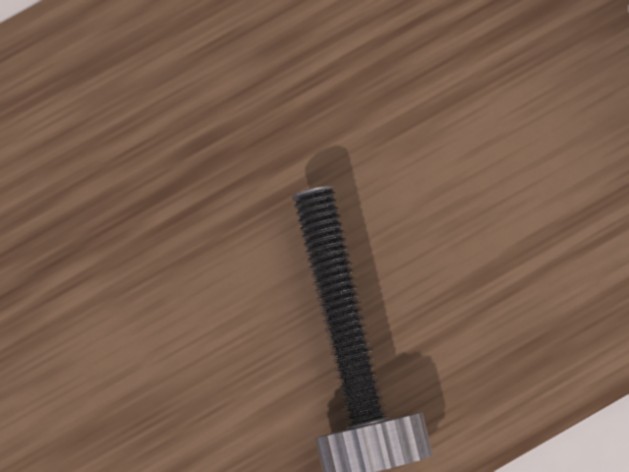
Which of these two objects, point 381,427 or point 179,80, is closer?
point 381,427

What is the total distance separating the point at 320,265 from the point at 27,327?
110 mm

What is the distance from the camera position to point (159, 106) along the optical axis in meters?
0.609

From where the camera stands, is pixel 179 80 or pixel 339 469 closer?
pixel 339 469

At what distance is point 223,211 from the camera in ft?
1.987

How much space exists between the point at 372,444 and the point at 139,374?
0.307 feet

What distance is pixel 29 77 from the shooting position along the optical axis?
0.610 metres

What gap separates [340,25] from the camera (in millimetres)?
613

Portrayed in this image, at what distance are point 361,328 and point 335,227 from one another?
0.119 feet

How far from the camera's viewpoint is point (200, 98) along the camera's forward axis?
0.610m

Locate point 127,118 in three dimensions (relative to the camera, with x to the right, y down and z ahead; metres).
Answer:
(-0.068, -0.043, 0.609)

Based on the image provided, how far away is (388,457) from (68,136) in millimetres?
166

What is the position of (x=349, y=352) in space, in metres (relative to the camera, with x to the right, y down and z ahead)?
(0.012, 0.040, 0.577)

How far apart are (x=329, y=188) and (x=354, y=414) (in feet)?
0.259

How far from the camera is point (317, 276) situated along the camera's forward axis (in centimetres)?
58.1

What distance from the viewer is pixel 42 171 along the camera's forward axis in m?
0.607

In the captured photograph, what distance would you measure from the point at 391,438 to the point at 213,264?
9.5 cm

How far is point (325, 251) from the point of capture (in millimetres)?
578

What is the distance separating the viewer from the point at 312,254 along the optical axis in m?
0.583

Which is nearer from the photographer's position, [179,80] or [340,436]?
[340,436]

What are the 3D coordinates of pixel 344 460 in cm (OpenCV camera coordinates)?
(1.0, 7.6, 56.3)
